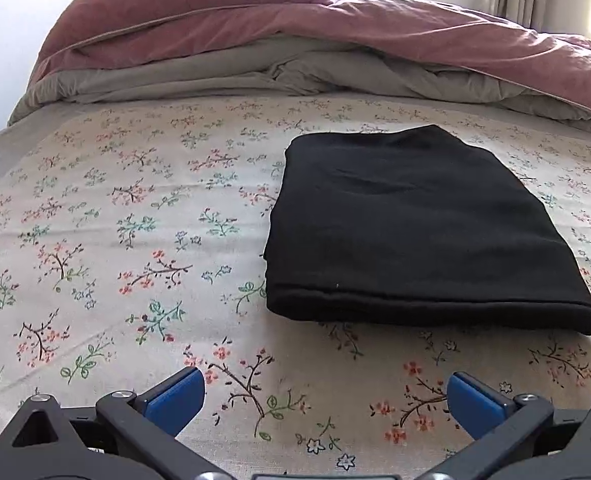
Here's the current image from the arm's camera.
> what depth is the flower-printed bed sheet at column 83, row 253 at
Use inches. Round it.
11 inches
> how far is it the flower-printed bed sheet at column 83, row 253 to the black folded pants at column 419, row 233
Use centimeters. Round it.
26 centimeters
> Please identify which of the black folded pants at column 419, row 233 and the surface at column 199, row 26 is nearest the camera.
the black folded pants at column 419, row 233
